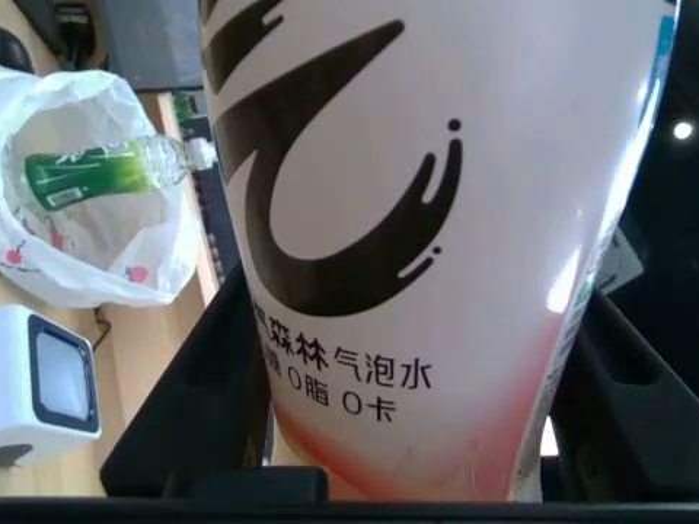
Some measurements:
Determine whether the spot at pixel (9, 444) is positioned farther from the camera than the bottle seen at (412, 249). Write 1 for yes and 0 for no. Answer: 1
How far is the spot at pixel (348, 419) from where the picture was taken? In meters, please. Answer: Maybe 0.076 meters.
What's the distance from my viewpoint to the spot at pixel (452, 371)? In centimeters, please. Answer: 6.8 centimeters or so.
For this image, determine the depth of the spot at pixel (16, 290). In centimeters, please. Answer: Somewhere near 48.1 centimeters.
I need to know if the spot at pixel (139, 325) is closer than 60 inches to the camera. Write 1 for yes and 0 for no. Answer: 1
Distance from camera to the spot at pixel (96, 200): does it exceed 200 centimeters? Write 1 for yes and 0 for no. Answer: 0
